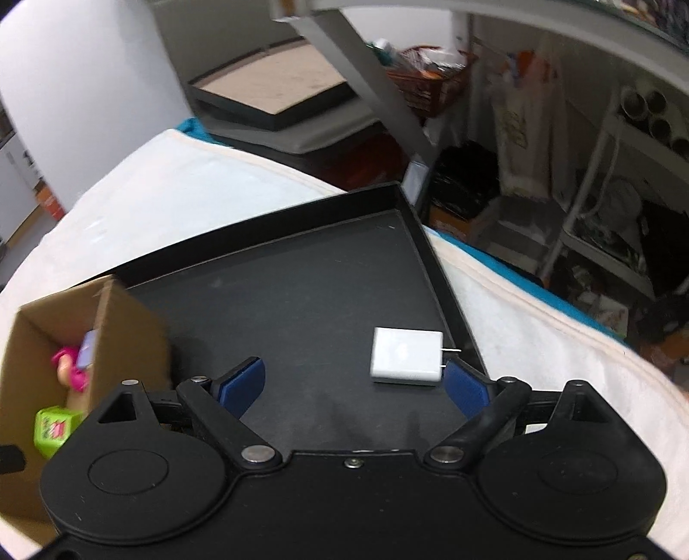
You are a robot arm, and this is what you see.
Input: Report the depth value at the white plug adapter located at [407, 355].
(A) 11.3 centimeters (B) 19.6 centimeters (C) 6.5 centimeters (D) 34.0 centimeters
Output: B
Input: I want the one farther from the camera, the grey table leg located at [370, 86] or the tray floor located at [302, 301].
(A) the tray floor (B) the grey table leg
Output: B
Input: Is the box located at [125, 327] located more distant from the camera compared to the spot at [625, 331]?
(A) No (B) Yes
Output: A
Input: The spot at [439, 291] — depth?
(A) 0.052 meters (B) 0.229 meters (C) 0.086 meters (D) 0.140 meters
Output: B
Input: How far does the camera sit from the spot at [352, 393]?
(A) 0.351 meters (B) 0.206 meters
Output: B
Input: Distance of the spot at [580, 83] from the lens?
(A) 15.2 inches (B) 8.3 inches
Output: A
